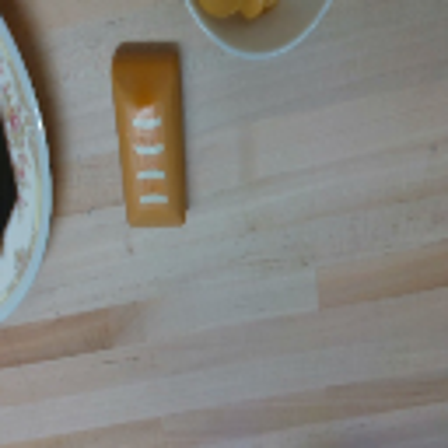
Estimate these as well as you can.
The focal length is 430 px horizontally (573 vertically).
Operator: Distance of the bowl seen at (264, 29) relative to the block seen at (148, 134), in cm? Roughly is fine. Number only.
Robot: 10
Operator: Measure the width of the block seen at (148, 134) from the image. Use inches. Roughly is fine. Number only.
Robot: 2
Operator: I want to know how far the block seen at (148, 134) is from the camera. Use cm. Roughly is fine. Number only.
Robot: 32
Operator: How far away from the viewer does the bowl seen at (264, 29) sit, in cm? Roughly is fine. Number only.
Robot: 28
